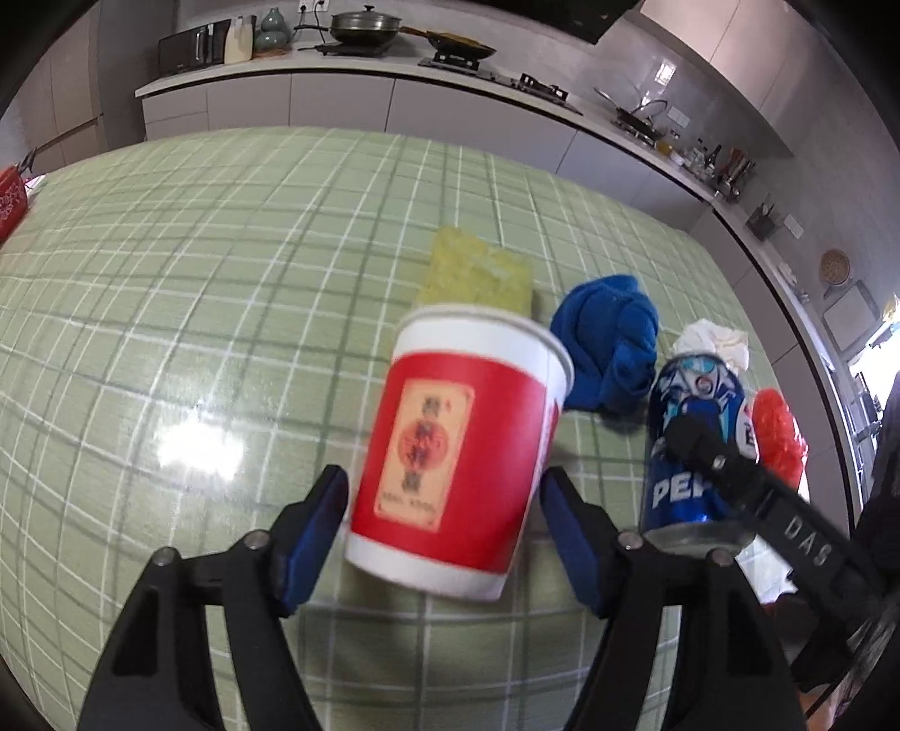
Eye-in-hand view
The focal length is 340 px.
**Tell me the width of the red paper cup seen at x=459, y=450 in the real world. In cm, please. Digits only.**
5.1

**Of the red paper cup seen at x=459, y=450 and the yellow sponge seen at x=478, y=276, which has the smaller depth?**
red paper cup

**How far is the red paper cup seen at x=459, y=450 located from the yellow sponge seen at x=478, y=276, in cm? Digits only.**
11.3

